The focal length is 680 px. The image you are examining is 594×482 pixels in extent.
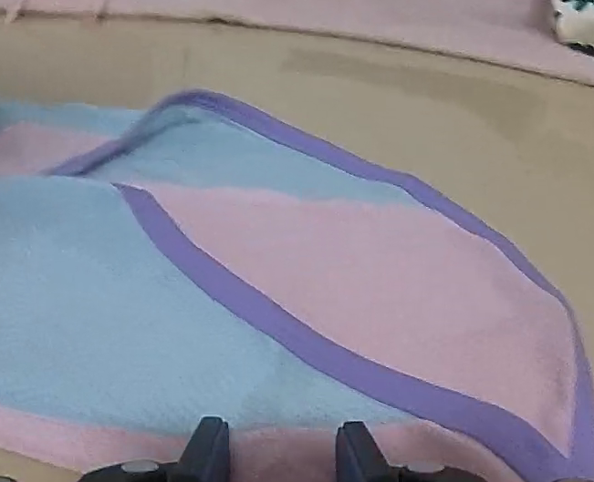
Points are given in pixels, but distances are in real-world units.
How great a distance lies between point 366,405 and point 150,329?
65 millimetres

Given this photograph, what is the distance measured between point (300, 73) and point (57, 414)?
0.301 metres

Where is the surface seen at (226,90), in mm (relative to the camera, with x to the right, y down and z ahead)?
(-40, -87, 386)

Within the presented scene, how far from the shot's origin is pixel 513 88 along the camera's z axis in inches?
16.38

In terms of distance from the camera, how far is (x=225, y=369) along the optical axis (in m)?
0.178

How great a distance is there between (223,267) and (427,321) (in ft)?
0.213

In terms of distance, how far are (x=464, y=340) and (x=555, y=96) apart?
280 millimetres

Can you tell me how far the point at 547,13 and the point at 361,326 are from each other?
46.6 cm

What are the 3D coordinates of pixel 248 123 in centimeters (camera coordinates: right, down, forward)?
(-2.2, -5.5, 31.2)

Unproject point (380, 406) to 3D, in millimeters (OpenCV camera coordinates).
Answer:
(21, 42, 167)

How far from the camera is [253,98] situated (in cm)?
37.7

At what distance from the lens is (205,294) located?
20.2 cm

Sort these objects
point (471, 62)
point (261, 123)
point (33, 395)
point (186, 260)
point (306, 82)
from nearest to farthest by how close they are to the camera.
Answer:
point (33, 395) < point (186, 260) < point (261, 123) < point (306, 82) < point (471, 62)

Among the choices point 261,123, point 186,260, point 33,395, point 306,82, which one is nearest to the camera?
point 33,395

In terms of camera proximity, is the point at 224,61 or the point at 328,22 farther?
the point at 328,22

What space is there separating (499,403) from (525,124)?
238mm

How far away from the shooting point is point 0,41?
481mm

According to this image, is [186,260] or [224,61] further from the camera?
[224,61]

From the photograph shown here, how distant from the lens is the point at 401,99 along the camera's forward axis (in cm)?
38.4

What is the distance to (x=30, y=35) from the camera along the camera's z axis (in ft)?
1.604

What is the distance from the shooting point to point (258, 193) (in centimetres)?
24.6

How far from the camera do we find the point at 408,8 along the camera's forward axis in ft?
1.697

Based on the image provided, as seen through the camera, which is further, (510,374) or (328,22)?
(328,22)
